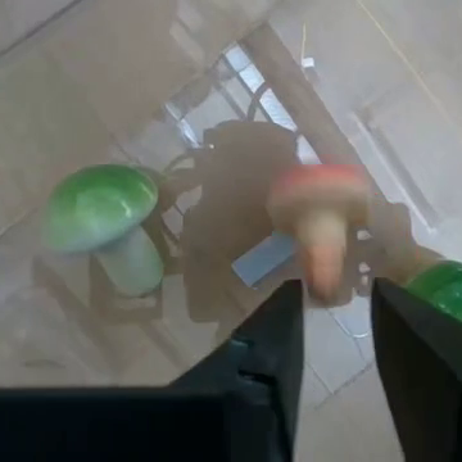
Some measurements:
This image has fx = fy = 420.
Query: After turning the image 90 degrees clockwise, is the green mushroom at pixel x=103, y=200 below or above the red mushroom at pixel x=320, y=194?
Result: above
Query: Would pulling the green mushroom at pixel x=103, y=200 to the left bring it closer to the centre of the photo?
Result: no
Query: Is a leftward sweep from the image centre the one that risks meeting the red mushroom at pixel x=320, y=194?
Result: no
